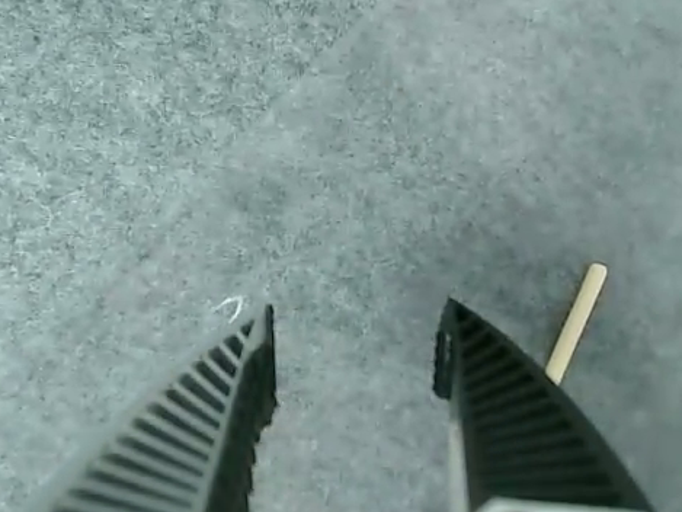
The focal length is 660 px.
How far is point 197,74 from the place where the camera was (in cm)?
20.7

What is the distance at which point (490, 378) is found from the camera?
0.107m

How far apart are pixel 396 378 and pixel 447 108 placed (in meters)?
0.090

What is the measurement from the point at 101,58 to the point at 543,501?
18.3 centimetres

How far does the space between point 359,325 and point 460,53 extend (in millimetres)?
95

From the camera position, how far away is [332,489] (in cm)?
21.9

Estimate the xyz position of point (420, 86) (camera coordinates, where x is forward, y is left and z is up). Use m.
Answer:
(0.212, -0.026, 0.055)

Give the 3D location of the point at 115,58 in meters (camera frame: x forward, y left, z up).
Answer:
(0.204, 0.071, 0.062)

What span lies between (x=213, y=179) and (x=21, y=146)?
0.060 meters

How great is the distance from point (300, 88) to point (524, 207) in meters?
0.083

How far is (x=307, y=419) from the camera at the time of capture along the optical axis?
217 mm

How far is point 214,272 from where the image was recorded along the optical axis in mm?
211

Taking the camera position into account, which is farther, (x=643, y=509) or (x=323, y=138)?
(x=323, y=138)

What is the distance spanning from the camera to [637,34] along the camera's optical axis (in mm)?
217

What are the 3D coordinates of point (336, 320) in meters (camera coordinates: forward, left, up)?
(0.215, 0.001, -0.021)

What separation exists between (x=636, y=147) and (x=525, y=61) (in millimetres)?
47

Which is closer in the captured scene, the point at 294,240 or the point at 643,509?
the point at 643,509

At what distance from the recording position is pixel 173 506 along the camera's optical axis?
0.266ft

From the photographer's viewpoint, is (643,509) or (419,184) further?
(419,184)

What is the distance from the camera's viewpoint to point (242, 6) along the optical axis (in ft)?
0.677

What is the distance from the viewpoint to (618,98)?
21.8cm
